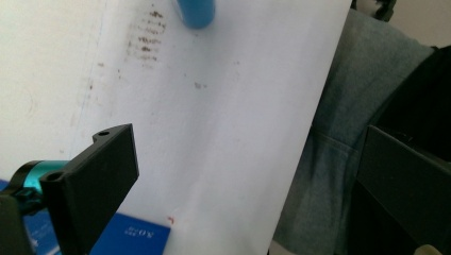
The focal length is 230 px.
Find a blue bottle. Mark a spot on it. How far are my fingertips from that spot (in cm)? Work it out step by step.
Where the fingertips would meet: at (245, 142), depth ≈ 11.4 cm
Blue bottle: at (196, 13), depth ≈ 24.9 cm
Ahead = object depth - fingertip depth = 24.9 - 11.4 = 13.5 cm
Right of the fingertips ≈ -4.2 cm
Down from the fingertips ≈ -13.2 cm
Distance = √(ahead² + right² + down²) = √(13.5² + (-4.2)² + (-13.2)²) = 19.3 cm
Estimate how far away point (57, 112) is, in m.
0.296
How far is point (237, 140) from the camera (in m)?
0.313
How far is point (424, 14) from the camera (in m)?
0.914
